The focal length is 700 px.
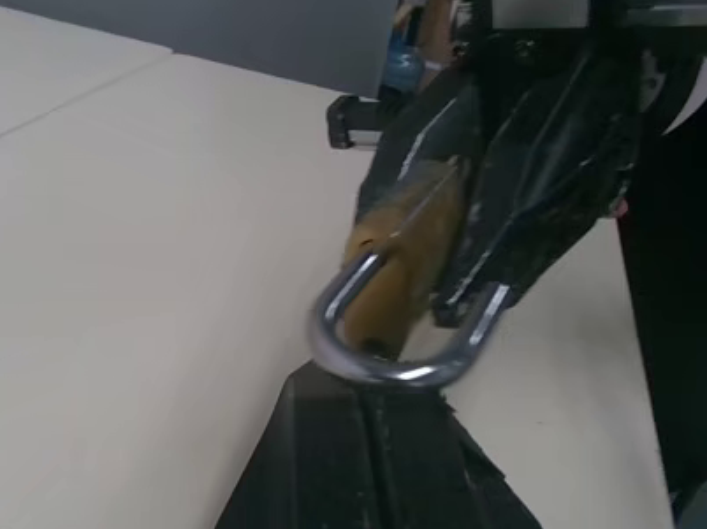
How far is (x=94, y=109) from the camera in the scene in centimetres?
46.8

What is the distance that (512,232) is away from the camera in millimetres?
109

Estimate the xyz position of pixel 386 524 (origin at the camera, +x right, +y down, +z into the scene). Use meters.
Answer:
(0.003, 0.024, 0.062)

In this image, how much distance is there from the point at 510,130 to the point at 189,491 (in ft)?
0.497

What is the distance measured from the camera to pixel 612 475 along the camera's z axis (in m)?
0.267

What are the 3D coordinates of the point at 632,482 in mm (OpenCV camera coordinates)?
(106, 83, 266)

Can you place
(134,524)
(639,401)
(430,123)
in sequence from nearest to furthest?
(430,123)
(134,524)
(639,401)

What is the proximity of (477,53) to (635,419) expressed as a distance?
0.206m

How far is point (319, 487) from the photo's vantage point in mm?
63

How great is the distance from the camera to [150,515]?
0.200 meters

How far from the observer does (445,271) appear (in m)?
0.103

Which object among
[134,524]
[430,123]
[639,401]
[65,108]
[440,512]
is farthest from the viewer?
[65,108]

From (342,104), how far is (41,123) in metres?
0.311

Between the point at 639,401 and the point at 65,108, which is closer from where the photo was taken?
the point at 639,401

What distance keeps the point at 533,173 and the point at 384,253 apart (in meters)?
0.038

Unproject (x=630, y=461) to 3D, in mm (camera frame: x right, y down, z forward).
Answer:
(108, 78, 276)

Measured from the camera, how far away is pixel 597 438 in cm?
28.3

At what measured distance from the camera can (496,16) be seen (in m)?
0.152

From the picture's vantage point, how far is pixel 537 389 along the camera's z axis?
0.994 ft

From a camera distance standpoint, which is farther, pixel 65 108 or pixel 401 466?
pixel 65 108

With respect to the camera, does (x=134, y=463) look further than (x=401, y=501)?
Yes

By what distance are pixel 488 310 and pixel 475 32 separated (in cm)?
8.4
